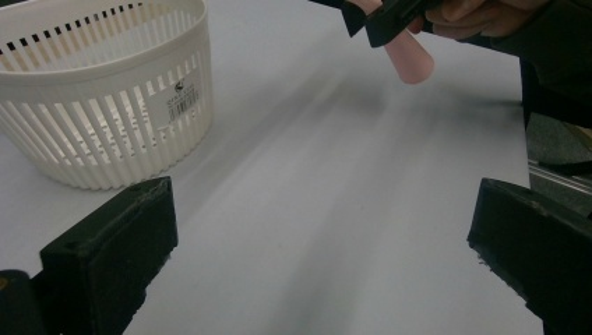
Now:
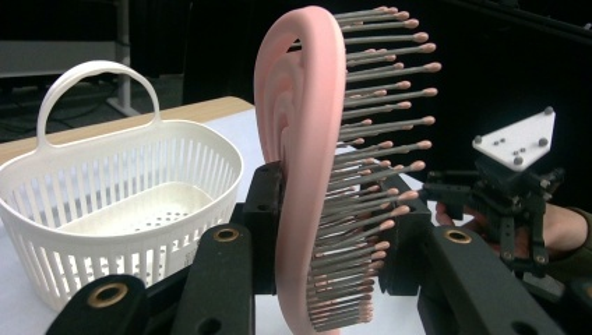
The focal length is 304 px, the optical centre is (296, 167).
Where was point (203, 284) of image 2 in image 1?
on the gripper
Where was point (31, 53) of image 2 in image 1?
out of view
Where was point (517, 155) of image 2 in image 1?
out of view
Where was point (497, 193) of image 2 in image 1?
out of view
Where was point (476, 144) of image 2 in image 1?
out of view
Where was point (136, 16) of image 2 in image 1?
out of view
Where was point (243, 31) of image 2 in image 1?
out of view
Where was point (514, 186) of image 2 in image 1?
out of view
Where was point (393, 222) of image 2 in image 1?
moved
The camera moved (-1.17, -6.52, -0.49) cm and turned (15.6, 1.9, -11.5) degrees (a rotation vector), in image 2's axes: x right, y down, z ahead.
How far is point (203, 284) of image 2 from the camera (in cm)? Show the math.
Same point in image 1: it moves with the camera, so can't triangulate
Estimated depth ≈ 5.7 cm
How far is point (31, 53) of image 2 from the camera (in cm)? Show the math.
Same point in image 1: out of view, so can't triangulate
Estimated depth ≈ 133.9 cm
